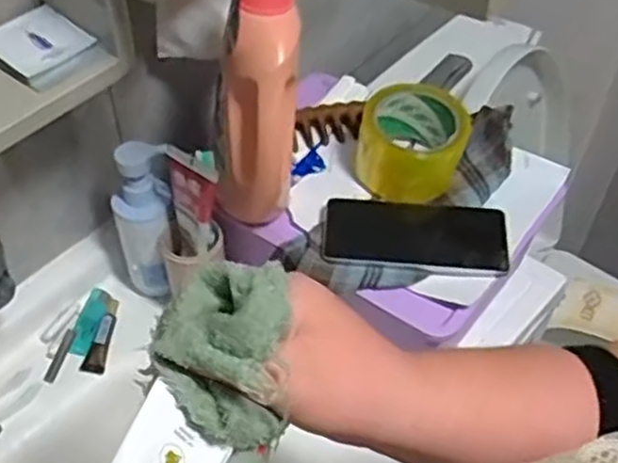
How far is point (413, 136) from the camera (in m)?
0.688
